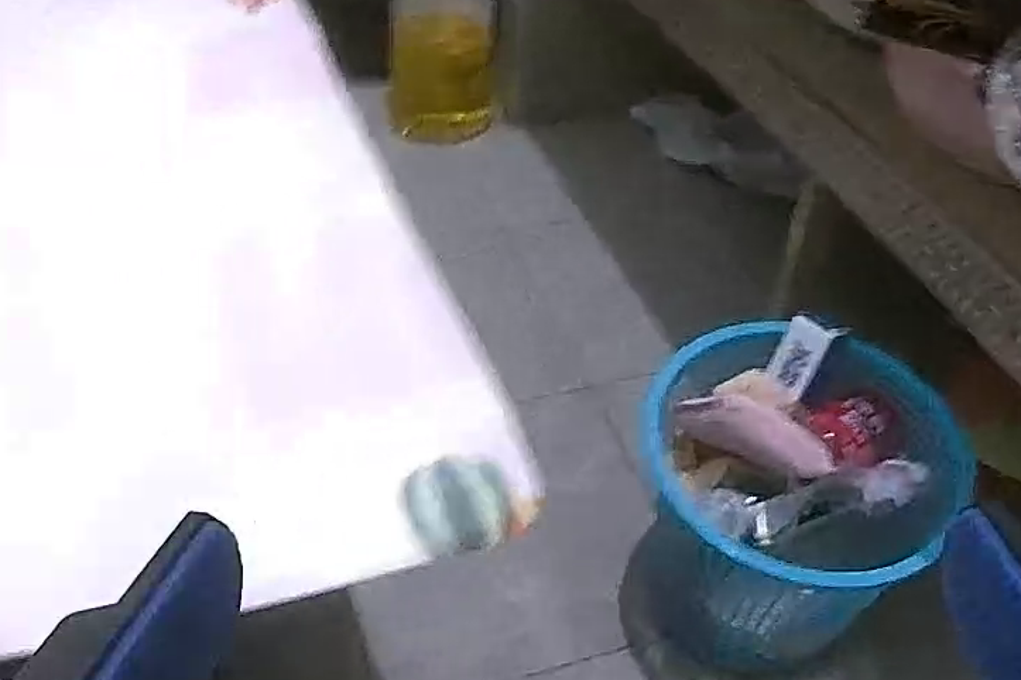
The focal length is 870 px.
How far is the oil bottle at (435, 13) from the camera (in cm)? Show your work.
Actual size ≈ 15.5 cm
Edges: (392, 12), (495, 15)
Size in pixels = sqrt((495 - 392)^2 + (15 - 12)^2) = 103 px
Depth = focal length * actual size / size in pixels = 870 * 15.5 / 103 = 130.9 cm
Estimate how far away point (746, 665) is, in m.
0.653
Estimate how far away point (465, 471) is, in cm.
23.1
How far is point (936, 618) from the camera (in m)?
0.724
